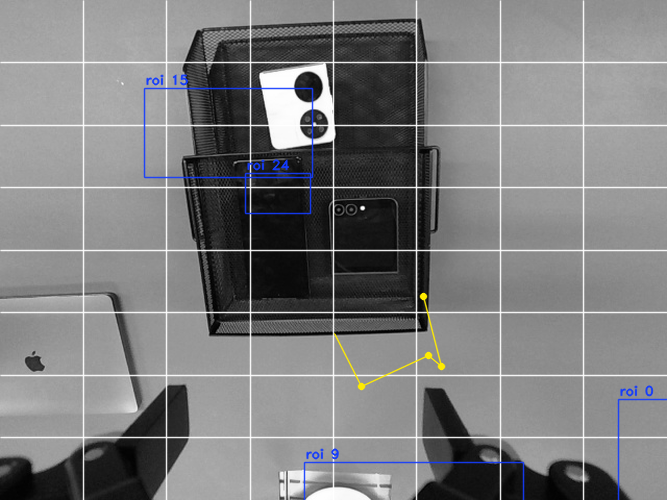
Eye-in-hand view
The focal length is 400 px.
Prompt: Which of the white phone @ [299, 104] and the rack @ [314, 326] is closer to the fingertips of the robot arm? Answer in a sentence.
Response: In the comparison of the white phone @ [299, 104] and the rack @ [314, 326], the gripper's nearest is the rack.

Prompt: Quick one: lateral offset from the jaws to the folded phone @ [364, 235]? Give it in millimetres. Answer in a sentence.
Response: To be in line with the folded phone @ [364, 235], the fingertips should slide 43 mm right.

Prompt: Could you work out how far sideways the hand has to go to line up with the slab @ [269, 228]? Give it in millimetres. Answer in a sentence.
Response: The lateral move that lines the hand up with the slab @ [269, 228] is 59 mm left.

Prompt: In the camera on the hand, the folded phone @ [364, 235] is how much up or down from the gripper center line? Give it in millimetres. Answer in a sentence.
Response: In the wrist camera image, the vertical offset of the folded phone @ [364, 235] from the gripper's pointing line is 45 mm up.

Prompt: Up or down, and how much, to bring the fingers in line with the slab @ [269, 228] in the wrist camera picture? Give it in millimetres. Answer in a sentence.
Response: On the wrist cam picture, the slab @ [269, 228] is away from where the fingers aim, vertically, by 52 mm up.

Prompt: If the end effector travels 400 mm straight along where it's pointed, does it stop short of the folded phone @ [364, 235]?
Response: nope

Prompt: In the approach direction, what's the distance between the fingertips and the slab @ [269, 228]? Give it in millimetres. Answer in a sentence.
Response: The forward distance from the fingertips along the gripper's pointing direction to the slab @ [269, 228] is 285 mm.

